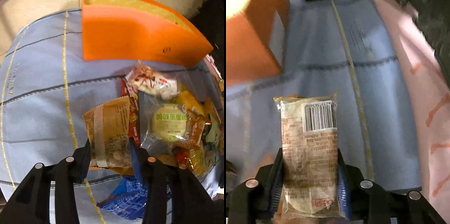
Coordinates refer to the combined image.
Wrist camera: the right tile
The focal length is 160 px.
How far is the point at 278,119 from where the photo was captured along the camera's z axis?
7.30 inches

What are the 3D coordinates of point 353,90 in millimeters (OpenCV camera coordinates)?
(19, -25, 194)

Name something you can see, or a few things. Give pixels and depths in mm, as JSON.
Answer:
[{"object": "barcode packet", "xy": [309, 142], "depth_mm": 101}]

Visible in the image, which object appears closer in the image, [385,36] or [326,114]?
[326,114]

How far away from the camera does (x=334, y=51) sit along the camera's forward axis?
0.22 metres

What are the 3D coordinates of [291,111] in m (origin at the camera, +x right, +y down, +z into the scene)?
(-0.030, 0.000, 0.103)

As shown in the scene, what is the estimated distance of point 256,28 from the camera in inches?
5.38

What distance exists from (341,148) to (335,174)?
71 millimetres

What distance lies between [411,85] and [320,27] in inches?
6.53

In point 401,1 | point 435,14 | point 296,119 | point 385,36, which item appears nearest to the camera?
point 296,119

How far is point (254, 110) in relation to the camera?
19.2cm

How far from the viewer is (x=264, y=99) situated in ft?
0.65

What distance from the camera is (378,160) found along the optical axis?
0.16m

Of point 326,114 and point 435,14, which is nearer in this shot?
point 326,114

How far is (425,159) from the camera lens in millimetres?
160

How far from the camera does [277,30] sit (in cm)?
19.9

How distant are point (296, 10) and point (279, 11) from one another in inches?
2.65

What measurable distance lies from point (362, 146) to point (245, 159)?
13.7 centimetres
